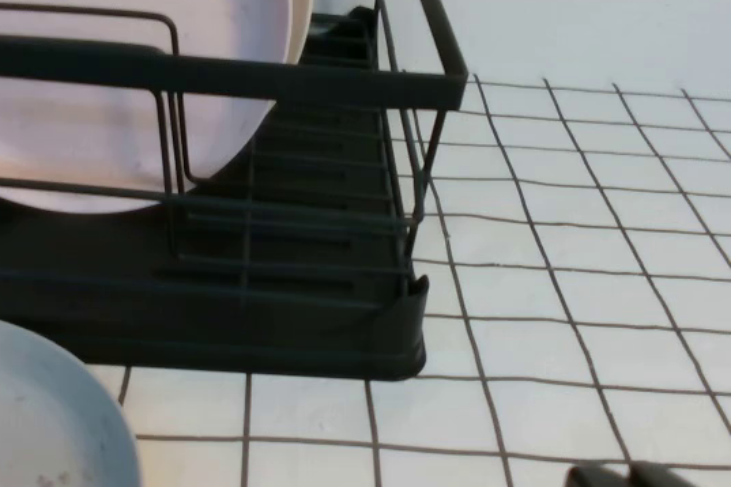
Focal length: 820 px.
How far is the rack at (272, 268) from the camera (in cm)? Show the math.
Actual span ≈ 15.7 cm
Opposite edges: (163, 17), (163, 365)
Span in pixels = 365 - 17 = 348 px
Distance from the camera = focal length * actual span / span in pixels = 820 * 15.7 / 348 = 37.0 cm
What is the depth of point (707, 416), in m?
0.367
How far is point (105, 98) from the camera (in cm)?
40.2
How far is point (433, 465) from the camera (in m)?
0.332
